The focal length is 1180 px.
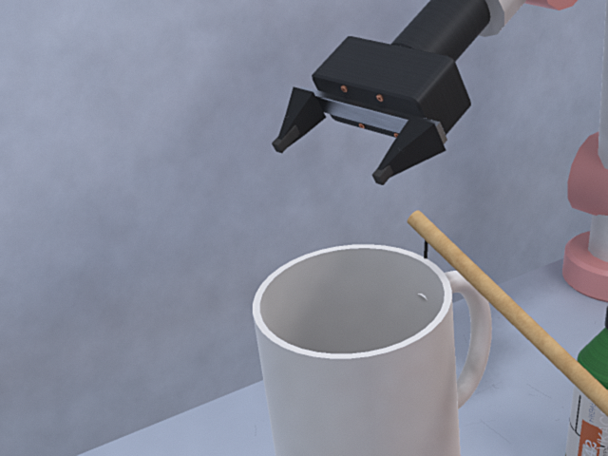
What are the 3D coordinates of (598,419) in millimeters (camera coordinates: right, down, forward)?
(220, 143, 886)

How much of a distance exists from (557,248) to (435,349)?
112.5 centimetres

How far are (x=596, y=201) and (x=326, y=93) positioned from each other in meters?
0.43

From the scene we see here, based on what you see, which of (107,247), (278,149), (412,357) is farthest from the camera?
(107,247)

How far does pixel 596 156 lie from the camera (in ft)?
3.84

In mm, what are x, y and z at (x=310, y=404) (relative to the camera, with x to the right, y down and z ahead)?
(3, 72, 481)

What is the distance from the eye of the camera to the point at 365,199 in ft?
4.30

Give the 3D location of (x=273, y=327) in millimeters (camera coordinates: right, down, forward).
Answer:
(-14, 44, 523)

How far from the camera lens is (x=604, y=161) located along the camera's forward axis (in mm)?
1158

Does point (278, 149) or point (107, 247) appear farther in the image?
point (107, 247)

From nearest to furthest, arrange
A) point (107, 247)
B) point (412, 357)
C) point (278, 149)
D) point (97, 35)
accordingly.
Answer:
point (412, 357)
point (278, 149)
point (97, 35)
point (107, 247)

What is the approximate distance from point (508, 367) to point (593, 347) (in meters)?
0.20

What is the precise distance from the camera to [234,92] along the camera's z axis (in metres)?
1.15

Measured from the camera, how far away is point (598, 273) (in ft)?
3.87

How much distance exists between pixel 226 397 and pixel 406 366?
58.1cm

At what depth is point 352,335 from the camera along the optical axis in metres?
0.56

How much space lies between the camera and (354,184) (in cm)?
129.2

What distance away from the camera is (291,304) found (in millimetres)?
532

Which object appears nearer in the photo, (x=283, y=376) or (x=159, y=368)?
(x=283, y=376)

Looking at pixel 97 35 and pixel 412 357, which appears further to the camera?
pixel 97 35

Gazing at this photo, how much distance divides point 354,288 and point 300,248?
733 mm

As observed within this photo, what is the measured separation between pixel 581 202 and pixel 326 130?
0.890 ft

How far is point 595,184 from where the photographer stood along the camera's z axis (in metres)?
1.17
